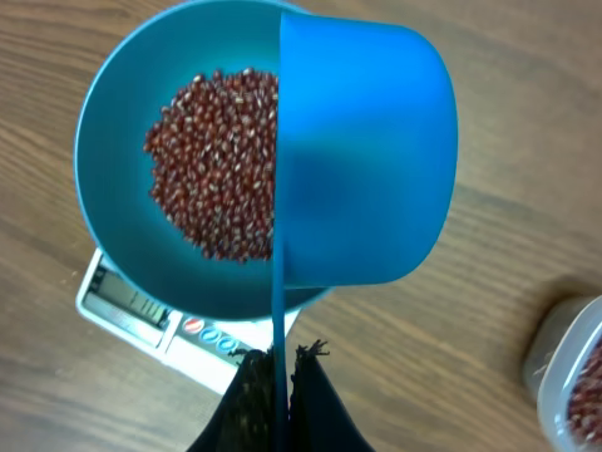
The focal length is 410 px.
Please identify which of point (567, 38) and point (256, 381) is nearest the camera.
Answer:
Between point (567, 38) and point (256, 381), the one that comes first in depth is point (256, 381).
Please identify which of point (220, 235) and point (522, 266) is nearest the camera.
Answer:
Between point (220, 235) and point (522, 266), the one that comes first in depth is point (220, 235).
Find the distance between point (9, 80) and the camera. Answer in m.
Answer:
Seen from the camera, point (9, 80) lies at a depth of 0.313 m.
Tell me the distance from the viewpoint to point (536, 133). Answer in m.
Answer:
The photo places point (536, 133) at a depth of 0.298 m.
